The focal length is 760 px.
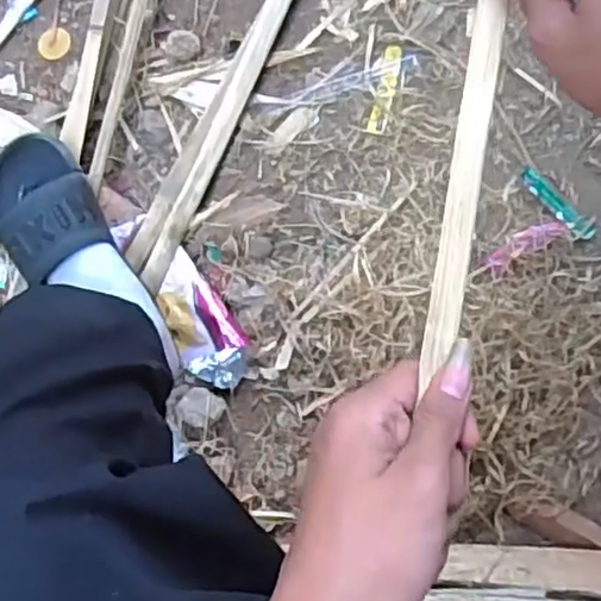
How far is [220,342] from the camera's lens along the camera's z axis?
2.565ft

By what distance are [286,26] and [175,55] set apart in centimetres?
12.3

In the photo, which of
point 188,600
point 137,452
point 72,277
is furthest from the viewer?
point 72,277

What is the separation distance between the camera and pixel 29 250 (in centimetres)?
69.9

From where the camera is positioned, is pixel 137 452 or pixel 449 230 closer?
pixel 449 230

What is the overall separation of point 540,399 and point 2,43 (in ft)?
2.262

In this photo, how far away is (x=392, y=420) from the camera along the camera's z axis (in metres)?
0.325

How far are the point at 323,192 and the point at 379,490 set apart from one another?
53.2 cm

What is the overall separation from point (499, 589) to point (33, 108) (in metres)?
0.661

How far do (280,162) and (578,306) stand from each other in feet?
1.081

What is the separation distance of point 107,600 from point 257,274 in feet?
1.634

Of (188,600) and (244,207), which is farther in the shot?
(244,207)

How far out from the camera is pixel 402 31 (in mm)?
786

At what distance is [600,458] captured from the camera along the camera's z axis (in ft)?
2.500

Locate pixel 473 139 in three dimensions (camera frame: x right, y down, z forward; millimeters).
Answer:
(81, -76, 364)

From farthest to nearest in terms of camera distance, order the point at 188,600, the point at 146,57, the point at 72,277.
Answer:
the point at 146,57 > the point at 72,277 > the point at 188,600

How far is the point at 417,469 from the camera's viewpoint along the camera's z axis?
303mm

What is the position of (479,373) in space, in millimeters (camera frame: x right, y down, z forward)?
(171, 69, 752)

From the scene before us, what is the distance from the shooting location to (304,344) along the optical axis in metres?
0.793

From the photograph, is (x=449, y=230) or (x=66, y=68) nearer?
(x=449, y=230)

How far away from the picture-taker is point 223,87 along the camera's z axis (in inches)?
30.83

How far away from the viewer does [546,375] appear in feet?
2.512

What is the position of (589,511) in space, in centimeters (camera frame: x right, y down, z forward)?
(27.7, 20.2, 76.4)
